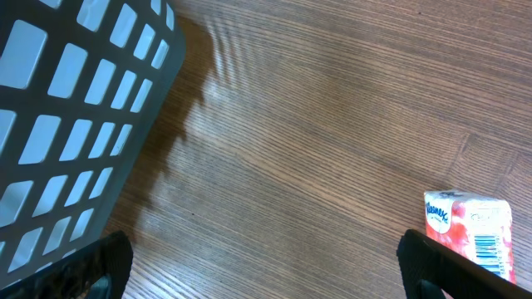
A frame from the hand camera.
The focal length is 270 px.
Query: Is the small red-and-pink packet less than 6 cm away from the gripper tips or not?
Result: no
